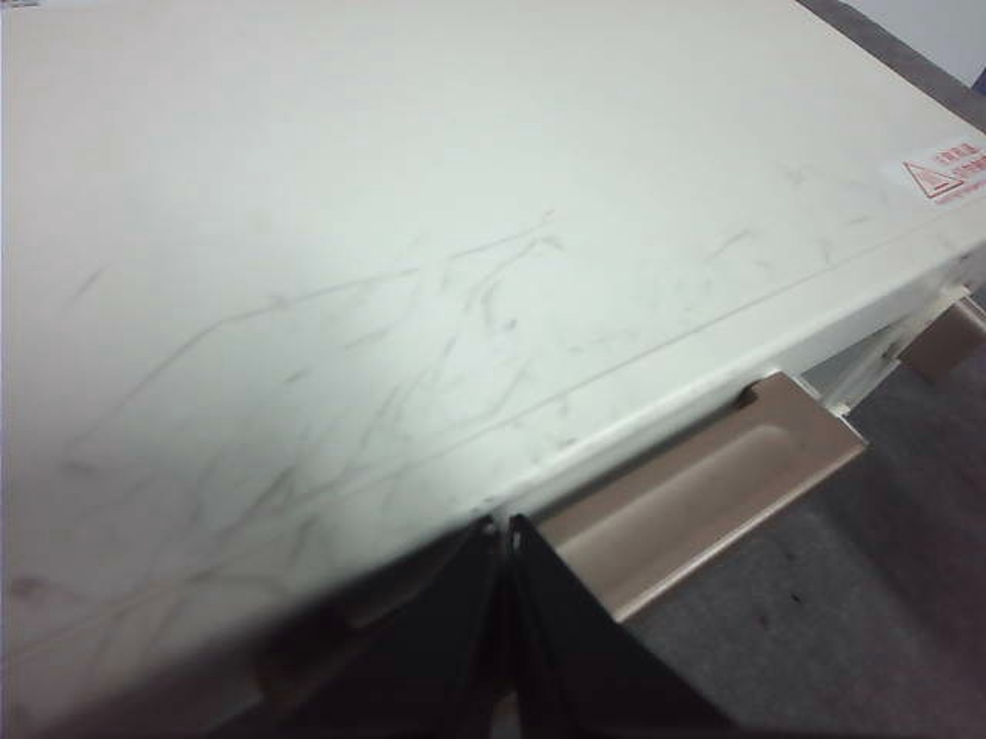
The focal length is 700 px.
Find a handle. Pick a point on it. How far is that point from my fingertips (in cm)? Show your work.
Where the fingertips would meet: pixel (504, 511), depth ≈ 13.3 cm
Handle: pixel (701, 493), depth ≈ 14.6 cm
Ahead = object depth − fingertip depth = 14.6 − 13.3 = 1.3 cm
Right of the fingertips ≈ 4.1 cm
Down from the fingertips ≈ -0.1 cm
Total distance = √(ahead² + right² + down²) = √(1.3² + 4.1² + (-0.1)²) = 4.3 cm
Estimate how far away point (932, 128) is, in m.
0.237
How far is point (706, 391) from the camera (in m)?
0.151
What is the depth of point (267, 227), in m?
0.156
